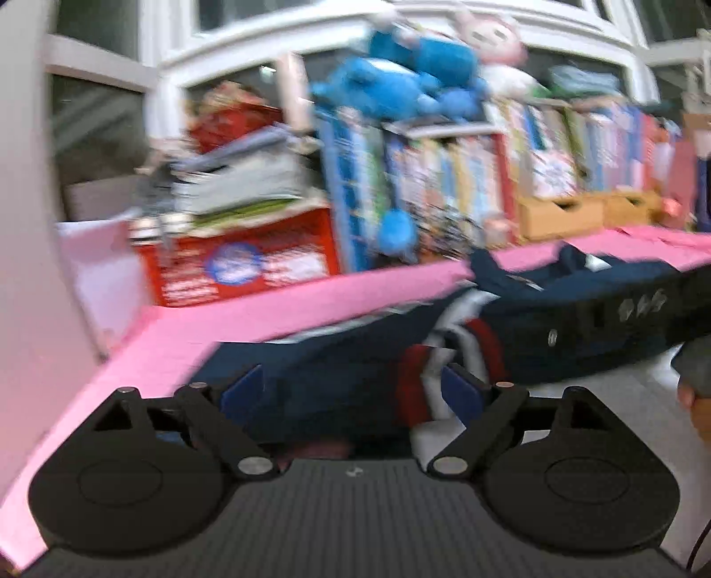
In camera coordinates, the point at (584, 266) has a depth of 350 mm.
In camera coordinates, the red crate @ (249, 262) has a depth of 546 mm.
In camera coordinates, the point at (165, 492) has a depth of 45 mm.
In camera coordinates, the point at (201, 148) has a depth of 539 mm.
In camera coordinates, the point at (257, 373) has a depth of 131 mm.
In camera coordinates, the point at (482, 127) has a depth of 536 mm.
